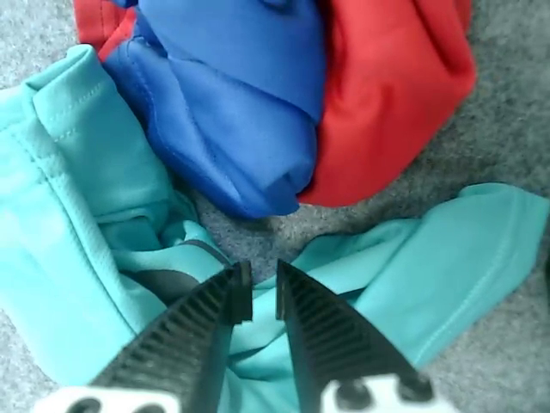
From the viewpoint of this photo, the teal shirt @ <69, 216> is 4.7 in away.
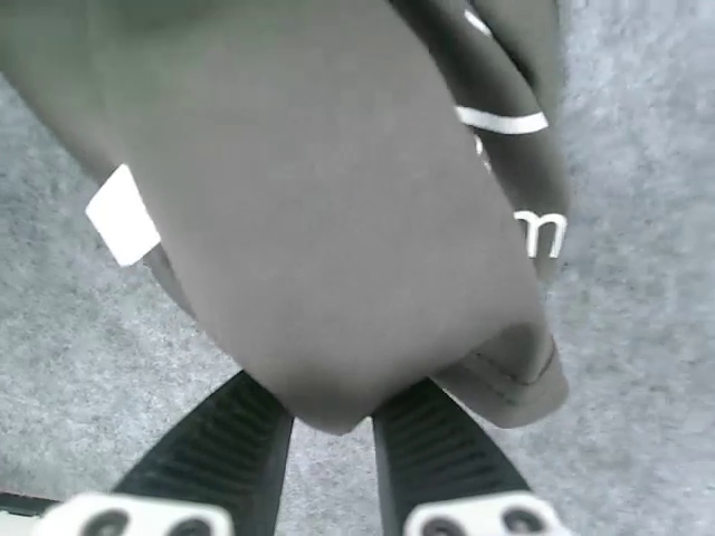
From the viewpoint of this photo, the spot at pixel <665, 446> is 8.1 in away.
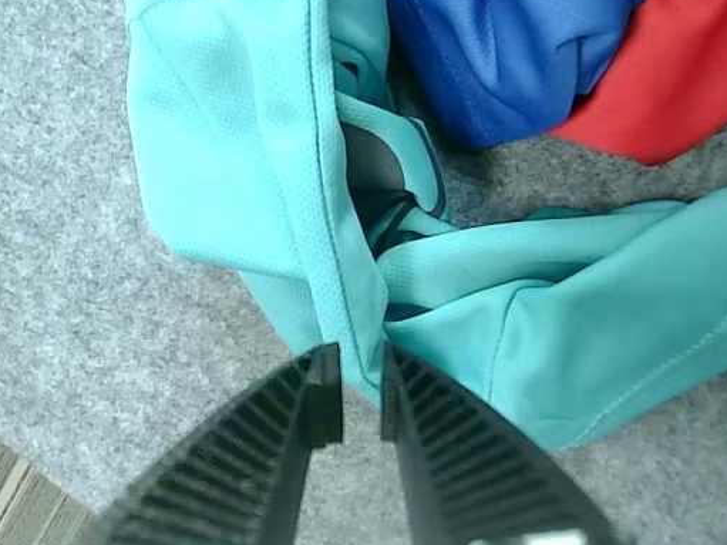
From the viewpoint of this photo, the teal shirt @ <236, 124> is 7.2 in away.
